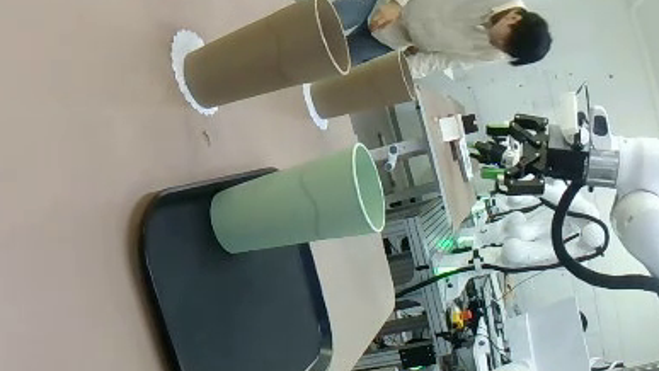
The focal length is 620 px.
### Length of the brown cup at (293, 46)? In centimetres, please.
Best guess, 17.1 centimetres.

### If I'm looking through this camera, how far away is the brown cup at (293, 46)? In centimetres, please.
55.9 centimetres or so.

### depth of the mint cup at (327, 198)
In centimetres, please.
About 54.9 centimetres.

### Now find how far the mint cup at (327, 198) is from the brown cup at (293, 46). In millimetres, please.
Somewhere around 149 millimetres.

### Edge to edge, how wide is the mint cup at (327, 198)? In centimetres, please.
6.8 centimetres, roughly.

